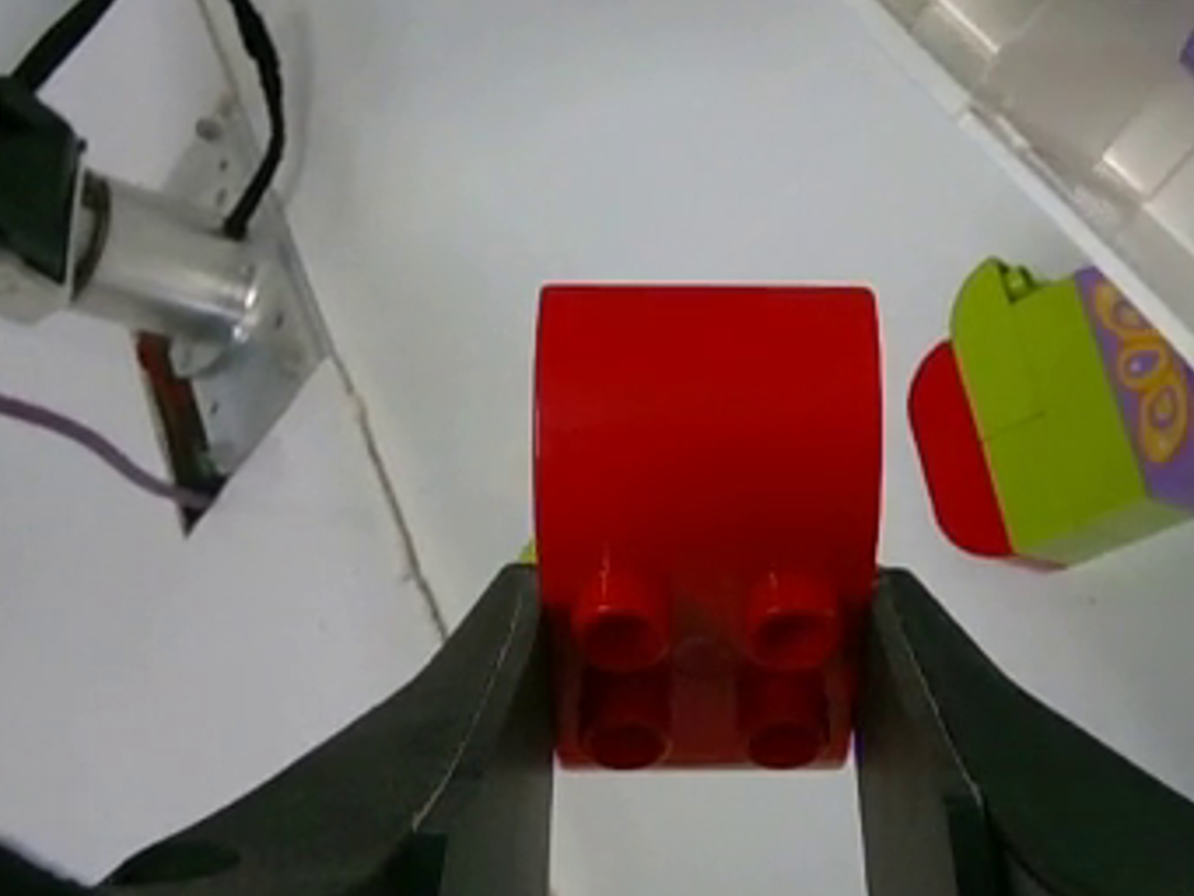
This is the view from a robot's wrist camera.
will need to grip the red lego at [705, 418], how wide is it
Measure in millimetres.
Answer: about 31mm
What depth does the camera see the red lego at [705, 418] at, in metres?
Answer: about 0.123m
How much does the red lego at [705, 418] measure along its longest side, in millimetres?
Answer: about 47mm
